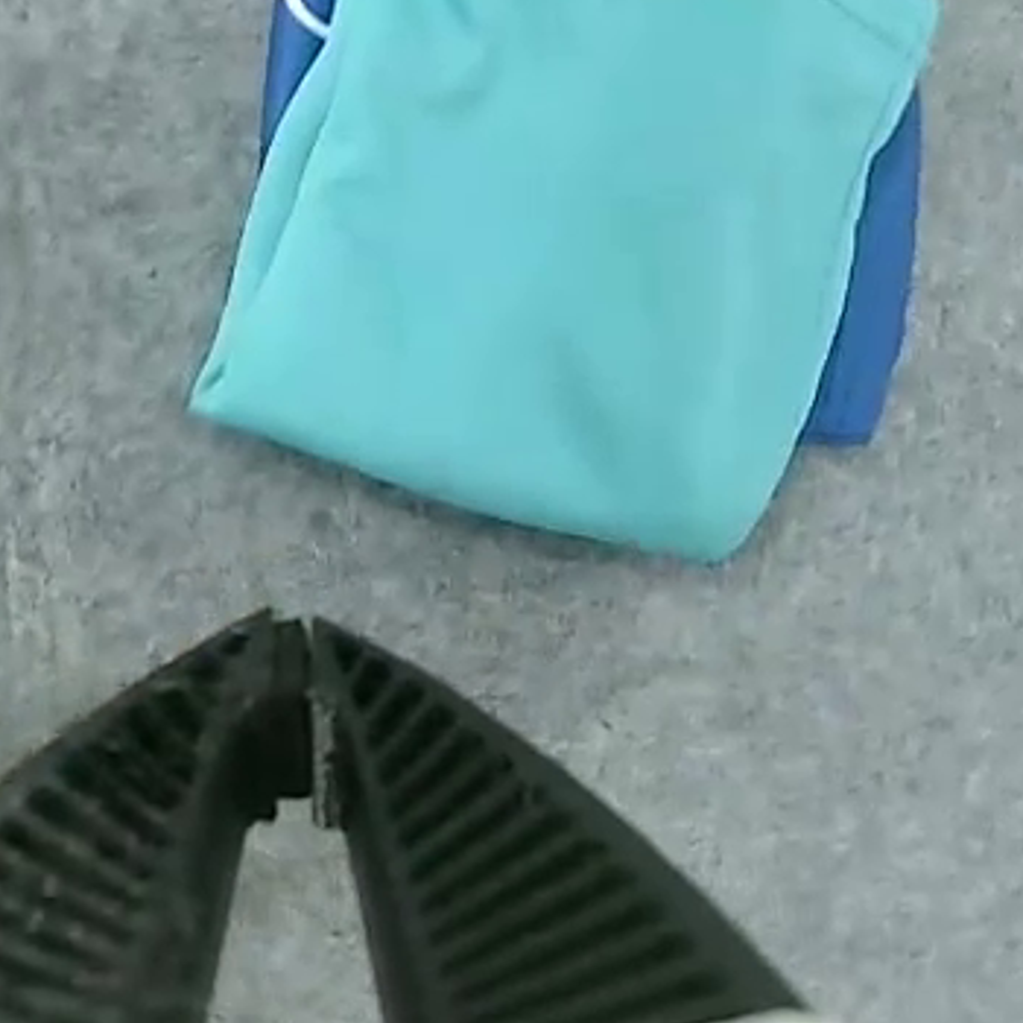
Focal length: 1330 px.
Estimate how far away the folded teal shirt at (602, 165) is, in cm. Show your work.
True size ≈ 14.0 cm
Edge pixels: (312, 72), (851, 246)
Apparent size = sqrt((851 - 312)^2 + (246 - 72)^2) = 566 px
Depth = focal length * true size / apparent size = 1330 * 14.0 / 566 = 32.9 cm
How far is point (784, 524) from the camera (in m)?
0.365
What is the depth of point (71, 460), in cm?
29.6
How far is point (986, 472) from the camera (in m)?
0.401
